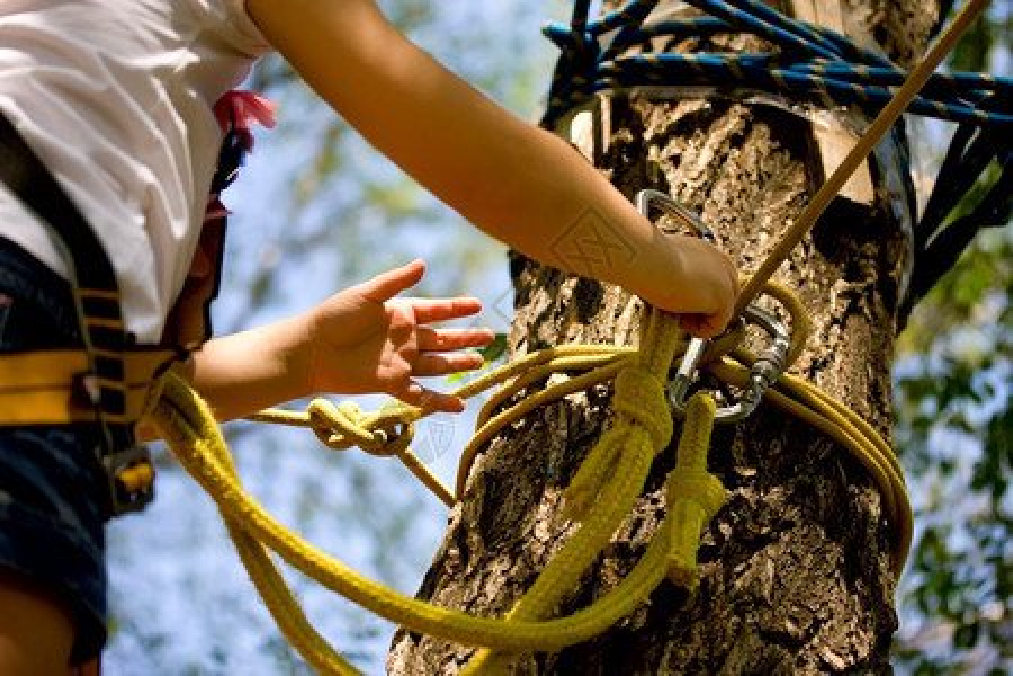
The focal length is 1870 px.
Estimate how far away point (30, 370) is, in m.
0.966
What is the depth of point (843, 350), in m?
1.322
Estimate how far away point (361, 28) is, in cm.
103.6
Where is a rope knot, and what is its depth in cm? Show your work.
Location: (356, 429)
Endpoints: (309, 415), (410, 442)
Apparent size = sqrt((410 - 309)^2 + (442 - 415)^2) = 105 px
Real size: about 7.5 cm
Depth = focal length * real size / apparent size = 1870 * 7.5 / 105 = 133.6 cm
